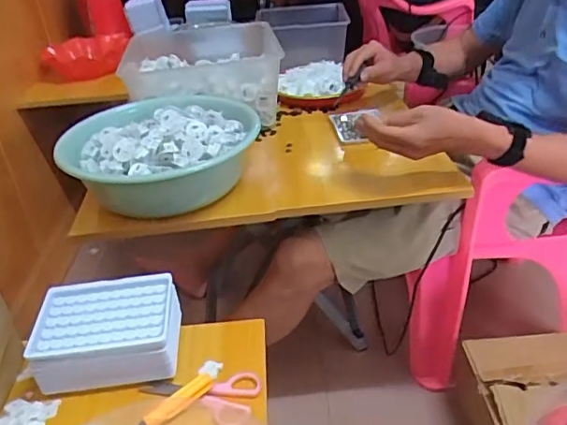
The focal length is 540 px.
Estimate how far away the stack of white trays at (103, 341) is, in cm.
54.8
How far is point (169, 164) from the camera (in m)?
0.77
